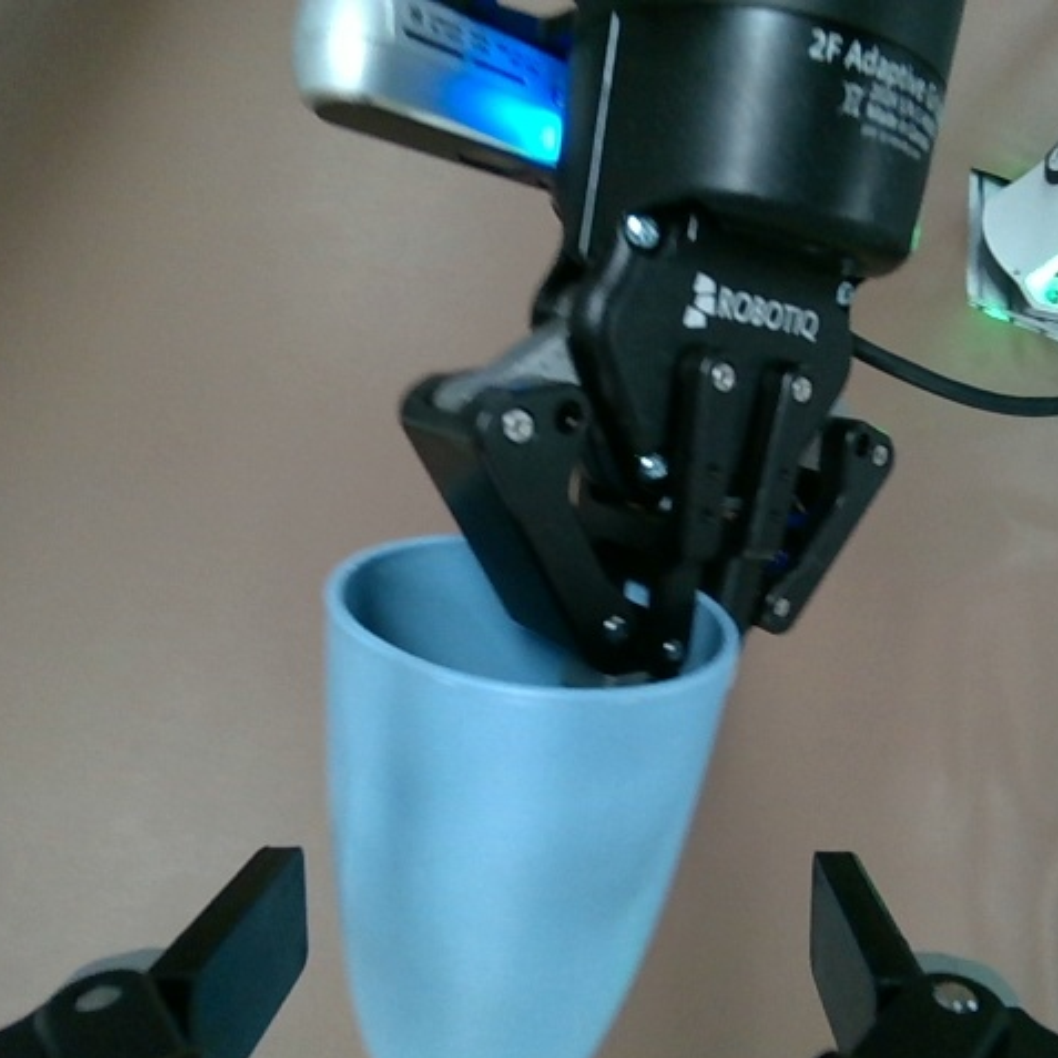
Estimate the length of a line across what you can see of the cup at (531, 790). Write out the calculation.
Physical size ≈ 7.4 cm
Edge pixels: (329, 790), (699, 790)
Size in pixels = 699 - 329 = 370 px
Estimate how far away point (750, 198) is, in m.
0.16
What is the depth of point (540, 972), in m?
0.17
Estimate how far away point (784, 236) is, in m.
0.17
